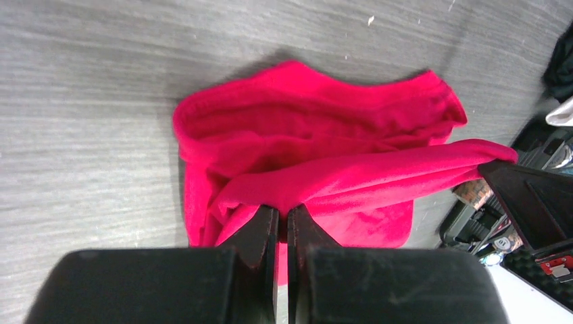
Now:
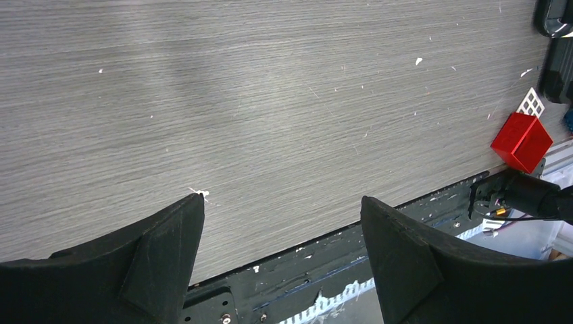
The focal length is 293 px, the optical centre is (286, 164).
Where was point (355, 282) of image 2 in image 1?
out of view
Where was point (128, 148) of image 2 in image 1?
out of view
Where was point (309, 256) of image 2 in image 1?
out of view
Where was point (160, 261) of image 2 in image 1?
on the gripper
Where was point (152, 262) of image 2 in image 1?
on the gripper
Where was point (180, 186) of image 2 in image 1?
out of view
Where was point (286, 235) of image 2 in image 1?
out of view
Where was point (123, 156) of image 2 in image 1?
out of view
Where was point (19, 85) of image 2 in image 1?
out of view
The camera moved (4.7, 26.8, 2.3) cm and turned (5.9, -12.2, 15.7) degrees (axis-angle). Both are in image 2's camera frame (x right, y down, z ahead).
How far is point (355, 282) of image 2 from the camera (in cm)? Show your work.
Same point in image 1: out of view, so can't triangulate
Estimated depth ≈ 41.9 cm
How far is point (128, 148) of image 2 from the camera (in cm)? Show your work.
Same point in image 1: out of view, so can't triangulate
Estimated depth ≈ 23.1 cm
